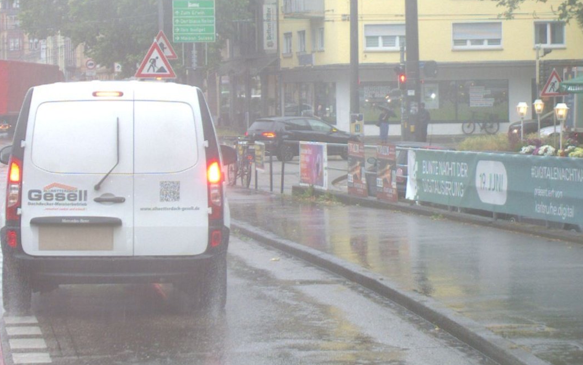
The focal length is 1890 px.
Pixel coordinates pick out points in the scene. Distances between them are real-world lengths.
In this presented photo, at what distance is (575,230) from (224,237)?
8.10 meters

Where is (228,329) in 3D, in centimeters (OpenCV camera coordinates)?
(-46, 106, 1374)

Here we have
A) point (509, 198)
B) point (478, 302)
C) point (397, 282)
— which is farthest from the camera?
point (509, 198)

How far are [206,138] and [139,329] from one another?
4.82 ft

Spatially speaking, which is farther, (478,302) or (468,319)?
(478,302)

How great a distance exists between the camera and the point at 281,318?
13948 millimetres

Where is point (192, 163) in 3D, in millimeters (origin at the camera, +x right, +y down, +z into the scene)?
(-723, -133, 13878)

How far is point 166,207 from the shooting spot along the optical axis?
45.5 feet

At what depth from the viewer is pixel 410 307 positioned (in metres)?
14.5

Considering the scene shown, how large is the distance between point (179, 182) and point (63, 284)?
112cm

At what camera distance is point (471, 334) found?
12851 millimetres

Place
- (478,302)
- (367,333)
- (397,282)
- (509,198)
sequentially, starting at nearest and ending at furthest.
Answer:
(367,333) → (478,302) → (397,282) → (509,198)

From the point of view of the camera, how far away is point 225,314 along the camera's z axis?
13.9 meters

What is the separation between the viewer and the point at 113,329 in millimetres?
13770

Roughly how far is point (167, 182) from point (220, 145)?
48 cm

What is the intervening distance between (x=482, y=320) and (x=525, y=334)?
2.93 ft

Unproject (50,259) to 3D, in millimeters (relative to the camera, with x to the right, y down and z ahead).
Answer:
(-1761, 558, 13815)

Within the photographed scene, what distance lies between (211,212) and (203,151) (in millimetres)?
446

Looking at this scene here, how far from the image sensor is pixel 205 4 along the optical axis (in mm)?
45431

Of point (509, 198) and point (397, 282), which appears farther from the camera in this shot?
point (509, 198)

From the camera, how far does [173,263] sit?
45.4 ft

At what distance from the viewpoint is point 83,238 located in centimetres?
1379

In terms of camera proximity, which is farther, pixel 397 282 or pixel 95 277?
pixel 397 282
